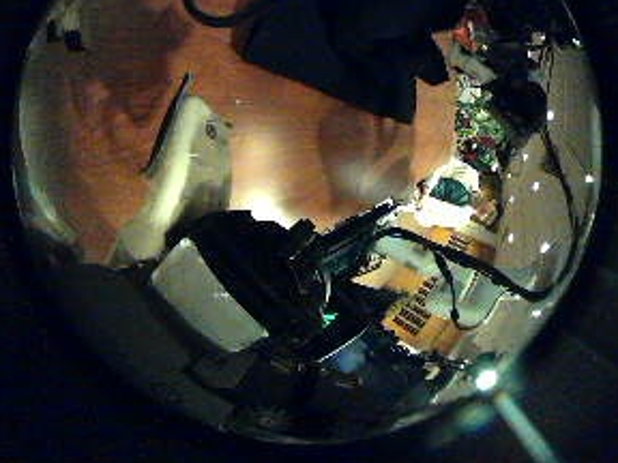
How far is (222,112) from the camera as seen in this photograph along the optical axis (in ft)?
0.30

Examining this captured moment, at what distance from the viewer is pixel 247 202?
6.18 inches

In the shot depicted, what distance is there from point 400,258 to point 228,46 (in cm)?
57.0

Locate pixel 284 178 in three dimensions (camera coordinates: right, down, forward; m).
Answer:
(-0.026, -0.053, 0.164)

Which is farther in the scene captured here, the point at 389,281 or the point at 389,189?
the point at 389,281

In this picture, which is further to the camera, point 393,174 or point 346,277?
point 346,277

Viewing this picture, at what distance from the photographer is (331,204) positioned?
23.1 centimetres

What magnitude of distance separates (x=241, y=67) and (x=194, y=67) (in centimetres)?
3.9

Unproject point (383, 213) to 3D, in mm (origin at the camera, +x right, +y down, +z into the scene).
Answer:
(228, -43, 494)

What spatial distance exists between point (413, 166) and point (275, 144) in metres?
0.38

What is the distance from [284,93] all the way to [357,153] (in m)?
0.14

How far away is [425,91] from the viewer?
237 millimetres

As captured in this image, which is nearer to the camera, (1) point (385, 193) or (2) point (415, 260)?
(1) point (385, 193)

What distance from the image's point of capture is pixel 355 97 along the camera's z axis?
5.50 inches

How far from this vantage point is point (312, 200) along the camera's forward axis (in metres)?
0.20

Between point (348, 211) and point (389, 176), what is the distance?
0.399 feet

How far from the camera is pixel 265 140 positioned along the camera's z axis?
12.7 centimetres

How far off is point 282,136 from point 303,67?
0.230ft

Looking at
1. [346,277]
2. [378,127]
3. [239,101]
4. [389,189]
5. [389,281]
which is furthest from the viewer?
[389,281]

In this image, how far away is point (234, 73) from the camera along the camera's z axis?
0.08 meters

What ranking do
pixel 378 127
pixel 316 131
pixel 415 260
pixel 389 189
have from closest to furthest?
pixel 316 131 < pixel 378 127 < pixel 389 189 < pixel 415 260

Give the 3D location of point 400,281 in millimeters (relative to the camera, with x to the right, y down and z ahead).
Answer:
(2462, 1635, 4499)

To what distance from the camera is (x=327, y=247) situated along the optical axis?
0.40 m
